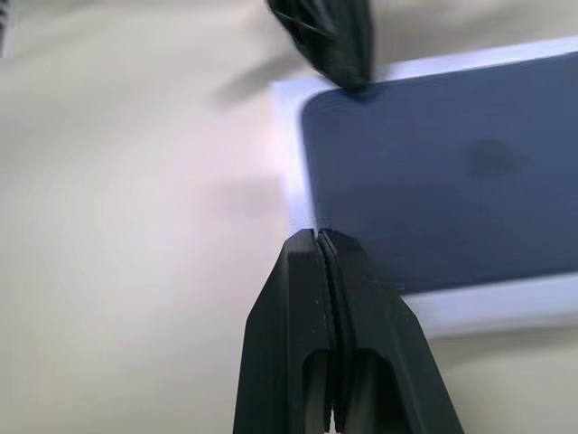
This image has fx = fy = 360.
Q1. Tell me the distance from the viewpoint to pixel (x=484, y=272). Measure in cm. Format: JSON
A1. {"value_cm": 9.3}

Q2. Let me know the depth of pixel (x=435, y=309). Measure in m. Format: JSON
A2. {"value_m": 0.089}

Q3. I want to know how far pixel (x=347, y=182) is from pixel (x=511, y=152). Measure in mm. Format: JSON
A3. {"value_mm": 51}

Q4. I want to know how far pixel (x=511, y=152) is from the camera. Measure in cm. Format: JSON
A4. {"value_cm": 10.7}

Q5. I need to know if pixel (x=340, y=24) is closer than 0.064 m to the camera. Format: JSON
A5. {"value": false}

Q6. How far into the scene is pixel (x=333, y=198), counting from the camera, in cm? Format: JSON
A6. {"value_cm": 10.7}

